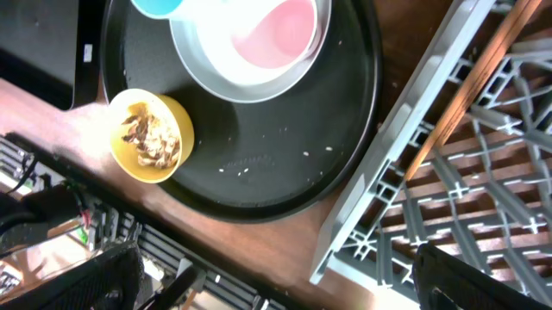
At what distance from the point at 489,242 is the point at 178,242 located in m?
0.40

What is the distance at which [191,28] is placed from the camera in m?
0.34

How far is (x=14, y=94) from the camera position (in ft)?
1.63

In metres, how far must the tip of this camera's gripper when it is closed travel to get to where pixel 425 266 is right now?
0.05

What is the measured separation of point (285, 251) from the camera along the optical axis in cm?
38.8

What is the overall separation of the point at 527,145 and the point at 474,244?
0.336 ft

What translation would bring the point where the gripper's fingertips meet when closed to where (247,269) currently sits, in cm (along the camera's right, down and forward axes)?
(-3.8, 14.0, 32.7)

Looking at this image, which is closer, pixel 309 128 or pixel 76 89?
pixel 309 128

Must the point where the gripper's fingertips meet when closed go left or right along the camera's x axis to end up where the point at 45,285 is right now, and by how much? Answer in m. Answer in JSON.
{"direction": "left", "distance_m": 0.052}

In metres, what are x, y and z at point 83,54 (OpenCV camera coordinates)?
(-0.257, -0.134, 0.374)

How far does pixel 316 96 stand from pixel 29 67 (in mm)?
476

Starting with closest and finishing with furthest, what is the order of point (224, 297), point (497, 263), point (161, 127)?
point (497, 263), point (161, 127), point (224, 297)

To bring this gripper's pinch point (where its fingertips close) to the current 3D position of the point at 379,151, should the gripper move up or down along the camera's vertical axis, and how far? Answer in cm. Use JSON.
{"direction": "up", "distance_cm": 3.7}

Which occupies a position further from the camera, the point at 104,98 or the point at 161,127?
the point at 104,98

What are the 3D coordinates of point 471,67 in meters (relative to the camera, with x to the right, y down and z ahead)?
(0.174, -0.076, 0.244)

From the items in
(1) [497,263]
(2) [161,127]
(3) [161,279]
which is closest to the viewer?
(1) [497,263]

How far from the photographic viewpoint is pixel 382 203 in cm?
31.5

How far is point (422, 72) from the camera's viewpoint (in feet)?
0.73

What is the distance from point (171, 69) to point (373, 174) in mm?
290

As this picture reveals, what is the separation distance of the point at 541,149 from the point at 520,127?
2.6 centimetres

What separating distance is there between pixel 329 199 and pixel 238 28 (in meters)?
0.23

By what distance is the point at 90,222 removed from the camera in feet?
1.53

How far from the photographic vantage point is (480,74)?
23.7 cm

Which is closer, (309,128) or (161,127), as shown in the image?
(309,128)

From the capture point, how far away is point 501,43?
0.23 m

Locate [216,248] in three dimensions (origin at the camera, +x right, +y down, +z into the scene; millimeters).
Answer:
(-89, 146, 432)

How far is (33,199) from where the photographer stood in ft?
1.34
